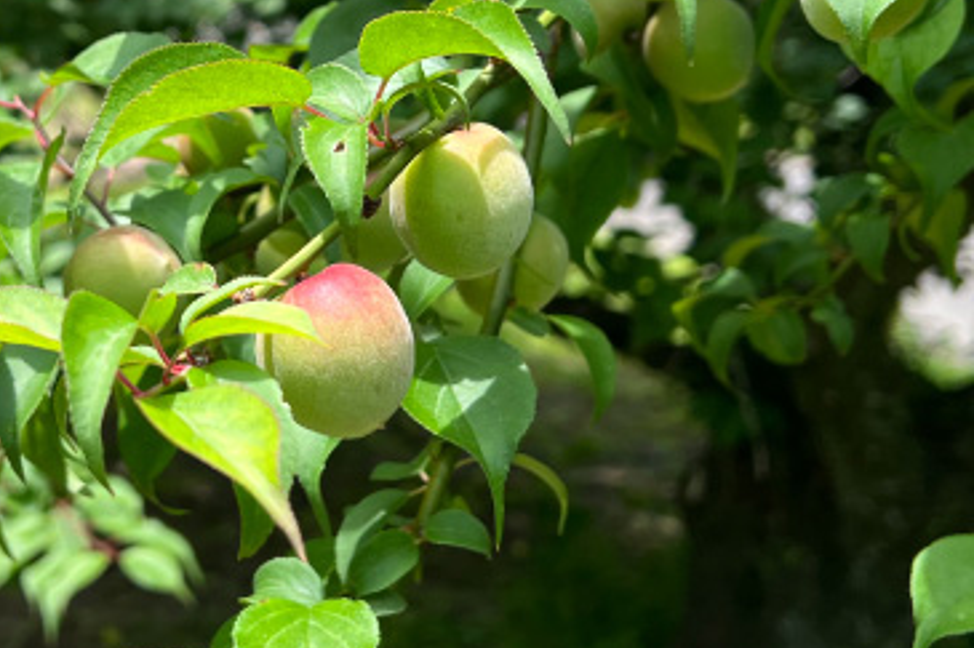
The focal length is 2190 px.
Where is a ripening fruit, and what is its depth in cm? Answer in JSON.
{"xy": [345, 353], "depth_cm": 49.2}
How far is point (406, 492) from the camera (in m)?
0.612
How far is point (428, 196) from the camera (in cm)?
51.6
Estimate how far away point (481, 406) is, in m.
0.538
